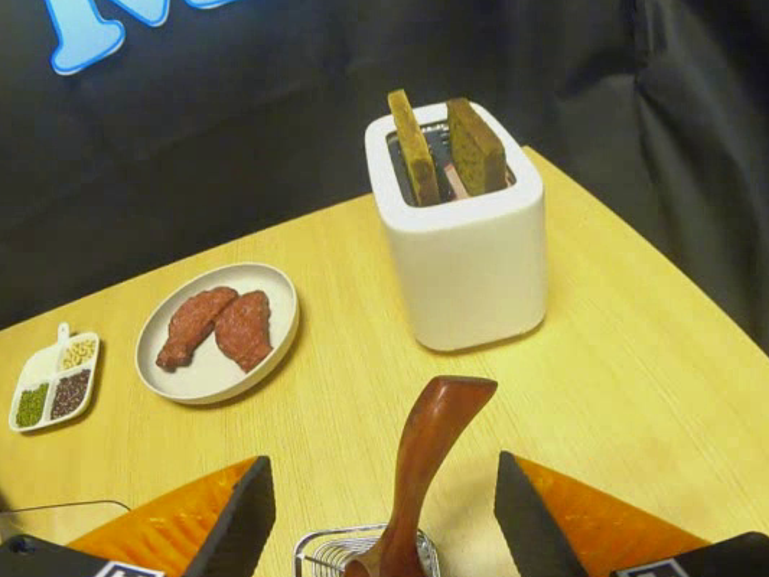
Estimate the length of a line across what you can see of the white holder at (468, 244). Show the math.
Real size ≈ 11.6 cm
Edge pixels: (388, 241), (543, 203)
Apparent size = √((543 − 388)² + (241 − 203)²) = 160 px
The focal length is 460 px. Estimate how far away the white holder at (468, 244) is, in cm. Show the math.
Distance from the camera = focal length × real size ÷ apparent size = 460 × 11.6 ÷ 160 = 33.4 cm
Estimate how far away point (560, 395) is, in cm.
33.9
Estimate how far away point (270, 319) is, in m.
0.488
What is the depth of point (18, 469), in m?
0.392
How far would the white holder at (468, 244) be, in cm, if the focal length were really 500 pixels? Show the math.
Distance from the camera = focal length × real size ÷ apparent size = 500 × 11.6 ÷ 160 = 36.2 cm
